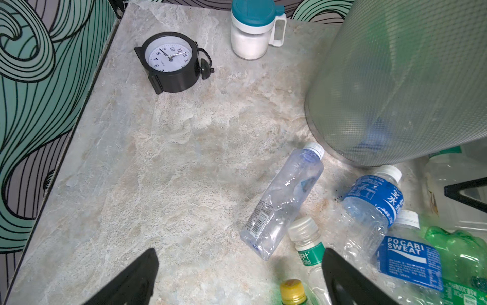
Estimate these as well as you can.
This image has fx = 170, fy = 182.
<question>Planning a pinch grasp: is the black alarm clock narrower than the 20 cm finger gap? Return JSON.</question>
<answer>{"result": true}</answer>
<question>Which of the green label seen at (312,255) and the white jar seen at (251,35) is at the front, depth-wise? Return JSON.</question>
<answer>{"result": "green label"}</answer>
<question>Find the distance between the green label seen at (312,255) and the white jar seen at (251,35). [centimetres] A rough figure will do. Return JSON.</question>
<answer>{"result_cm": 36}</answer>
